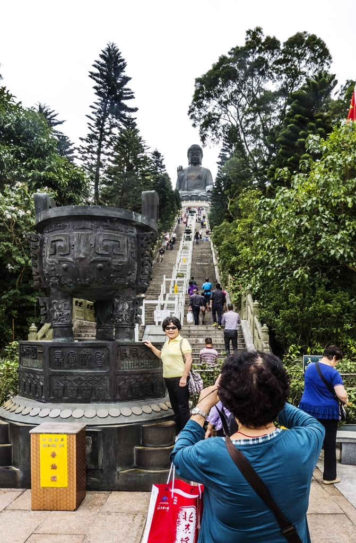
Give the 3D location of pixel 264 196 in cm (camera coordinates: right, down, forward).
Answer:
(229, -198, 1098)

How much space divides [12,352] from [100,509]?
21.6 ft

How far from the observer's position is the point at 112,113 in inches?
996

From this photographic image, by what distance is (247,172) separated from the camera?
79.8ft

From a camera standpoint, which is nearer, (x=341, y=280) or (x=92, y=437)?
(x=92, y=437)

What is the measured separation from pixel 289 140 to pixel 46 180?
992cm

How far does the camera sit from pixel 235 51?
77.2 feet

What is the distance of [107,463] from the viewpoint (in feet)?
12.6

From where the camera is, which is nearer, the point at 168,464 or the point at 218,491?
the point at 218,491

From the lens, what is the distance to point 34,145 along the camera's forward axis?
1459 centimetres

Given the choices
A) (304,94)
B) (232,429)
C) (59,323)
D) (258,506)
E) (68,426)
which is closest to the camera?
(258,506)

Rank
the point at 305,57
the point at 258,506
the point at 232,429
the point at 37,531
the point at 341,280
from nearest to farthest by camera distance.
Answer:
the point at 258,506, the point at 232,429, the point at 37,531, the point at 341,280, the point at 305,57

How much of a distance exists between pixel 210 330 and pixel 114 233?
831 cm

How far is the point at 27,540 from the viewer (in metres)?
2.90

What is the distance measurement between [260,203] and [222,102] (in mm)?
16787

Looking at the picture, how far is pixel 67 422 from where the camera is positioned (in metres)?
3.99

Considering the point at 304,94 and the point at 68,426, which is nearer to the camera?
the point at 68,426

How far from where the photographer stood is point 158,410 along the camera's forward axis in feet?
14.4

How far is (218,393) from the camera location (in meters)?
1.56

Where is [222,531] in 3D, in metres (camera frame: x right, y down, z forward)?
(0.16, 0.94, 1.50)

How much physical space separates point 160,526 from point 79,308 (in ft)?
41.8

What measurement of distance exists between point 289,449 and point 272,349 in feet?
36.0

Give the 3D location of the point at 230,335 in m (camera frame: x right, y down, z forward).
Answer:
(1.24, 1.51, 9.77)
